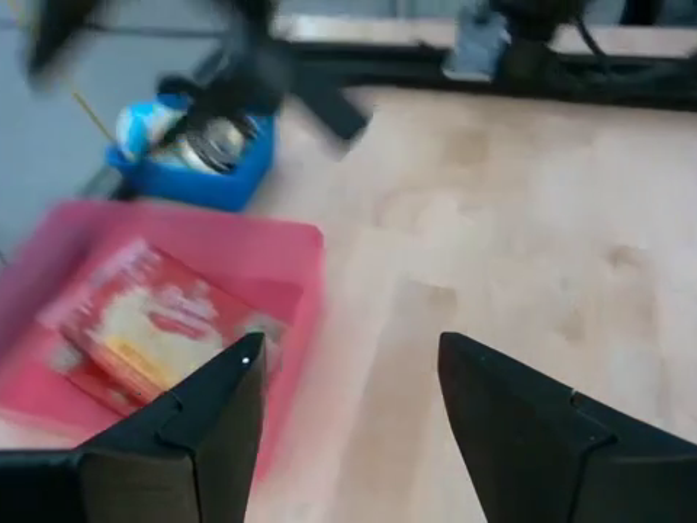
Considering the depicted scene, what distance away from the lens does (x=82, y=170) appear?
1926 millimetres

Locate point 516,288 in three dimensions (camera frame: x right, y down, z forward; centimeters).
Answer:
(13.2, 2.2, 38.7)

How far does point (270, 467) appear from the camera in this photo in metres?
0.309

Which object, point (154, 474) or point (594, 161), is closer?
point (154, 474)

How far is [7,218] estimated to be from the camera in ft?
5.805

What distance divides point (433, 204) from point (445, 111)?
0.496 feet

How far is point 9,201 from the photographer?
6.023 ft

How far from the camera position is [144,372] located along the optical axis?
31.5 centimetres

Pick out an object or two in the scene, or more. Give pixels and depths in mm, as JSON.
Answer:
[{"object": "red food packet", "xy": [153, 327], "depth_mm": 334}]

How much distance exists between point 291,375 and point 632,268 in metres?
0.282

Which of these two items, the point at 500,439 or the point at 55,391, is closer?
the point at 500,439

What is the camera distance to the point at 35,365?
0.364 metres

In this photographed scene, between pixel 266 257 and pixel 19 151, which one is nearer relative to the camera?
pixel 266 257

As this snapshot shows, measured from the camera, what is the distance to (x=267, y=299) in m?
0.394

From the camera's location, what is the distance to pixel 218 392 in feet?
0.240

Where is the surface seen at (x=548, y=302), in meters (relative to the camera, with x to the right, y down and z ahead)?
(0.153, 0.032, 0.377)

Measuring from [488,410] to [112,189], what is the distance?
0.484m

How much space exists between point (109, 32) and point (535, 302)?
327.9 centimetres
